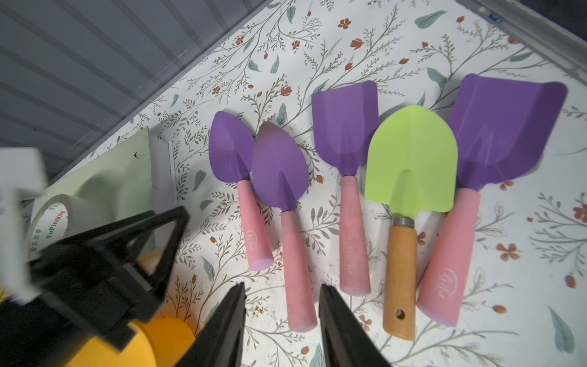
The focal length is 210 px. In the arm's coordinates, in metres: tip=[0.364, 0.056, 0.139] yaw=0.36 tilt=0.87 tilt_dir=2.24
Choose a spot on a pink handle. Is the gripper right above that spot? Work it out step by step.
Pink handle: pixel (445, 277)
Going straight down, the gripper lands at: (329, 278)
Error right in the picture ≈ 0.092 m
Error up in the picture ≈ 0.005 m
Picture right, in the arm's axes = (cos(yaw), sin(yaw)) = (cos(0.36), sin(0.36)) = (0.936, 0.352)
Picture up, in the arm's axes = (-sin(yaw), cos(yaw)) = (-0.352, 0.936)
Move = error right × picture right + error up × picture up = 0.092 × (0.936, 0.352) + 0.005 × (-0.352, 0.936) = (0.084, 0.037) m
Target = tip + move = (0.364, 0.056) + (0.084, 0.037) = (0.448, 0.093) m
Length of the move = √(0.084² + 0.037²) = 0.092 m
Lined up (within 0.02 m)? 0.092 ≥ 0.02, so no
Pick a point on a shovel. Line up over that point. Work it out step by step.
Shovel: pixel (412, 149)
Going straight down, the gripper lands at: (329, 278)
Error right in the picture ≈ 0.092 m
Error up in the picture ≈ 0.112 m
Picture right, in the arm's axes = (cos(yaw), sin(yaw)) = (cos(0.36), sin(0.36)) = (0.936, 0.352)
Picture up, in the arm's axes = (-sin(yaw), cos(yaw)) = (-0.352, 0.936)
Move = error right × picture right + error up × picture up = 0.092 × (0.936, 0.352) + 0.112 × (-0.352, 0.936) = (0.047, 0.137) m
Target = tip + move = (0.364, 0.056) + (0.047, 0.137) = (0.411, 0.193) m
Length of the move = √(0.047² + 0.137²) = 0.145 m
Lined up to begin with (within 0.02 m)? 0.145 ≥ 0.02, so no
